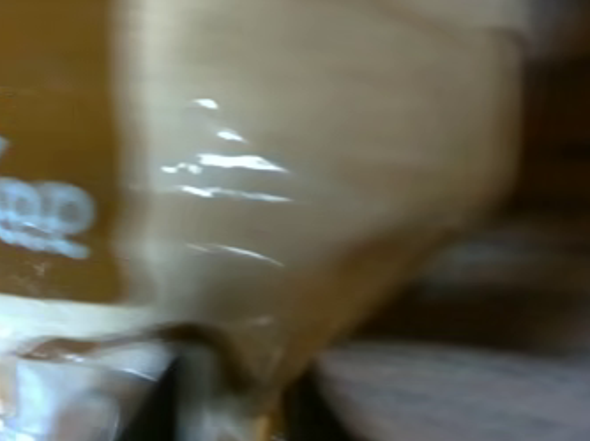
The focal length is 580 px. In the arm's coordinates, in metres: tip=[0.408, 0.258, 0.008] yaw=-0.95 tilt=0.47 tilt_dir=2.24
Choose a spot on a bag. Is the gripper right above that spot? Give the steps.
Bag: pixel (119, 92)
Going straight down, the gripper lands at: (251, 365)
Offset right in the image ≈ -0.028 m
Offset up in the image ≈ 0.043 m
Image right, in the arm's axes = (cos(yaw), sin(yaw)) = (cos(-0.95), sin(-0.95)) = (0.582, -0.813)
Image up, in the arm's axes = (-sin(yaw), cos(yaw)) = (0.813, 0.582)
Move = offset right × image right + offset up × image up = -0.028 × (0.582, -0.813) + 0.043 × (0.813, 0.582) = (0.019, 0.048) m
Goal = tip + move = (0.408, 0.258) + (0.019, 0.048) = (0.427, 0.306) m
Length of the move = √(0.019² + 0.048²) = 0.052 m
Lined up (within 0.02 m)? 0.052 ≥ 0.02, so no
